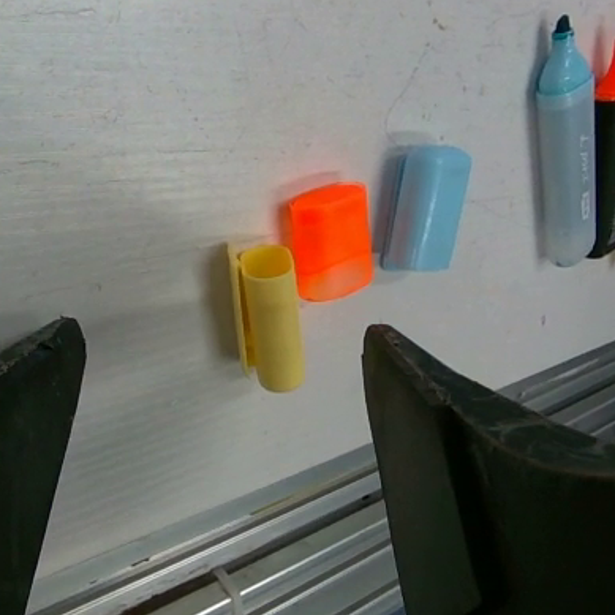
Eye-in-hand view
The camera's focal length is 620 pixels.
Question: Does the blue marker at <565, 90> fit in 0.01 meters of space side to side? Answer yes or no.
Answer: no

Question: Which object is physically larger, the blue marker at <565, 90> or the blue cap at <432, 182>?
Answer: In real life, the blue marker.

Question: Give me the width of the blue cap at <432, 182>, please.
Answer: It measures about 0.023 meters.

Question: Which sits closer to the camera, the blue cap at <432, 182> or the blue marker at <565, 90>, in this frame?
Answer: The closer one is the blue cap.

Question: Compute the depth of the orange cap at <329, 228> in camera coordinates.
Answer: It's roughly 0.182 meters from the lens.

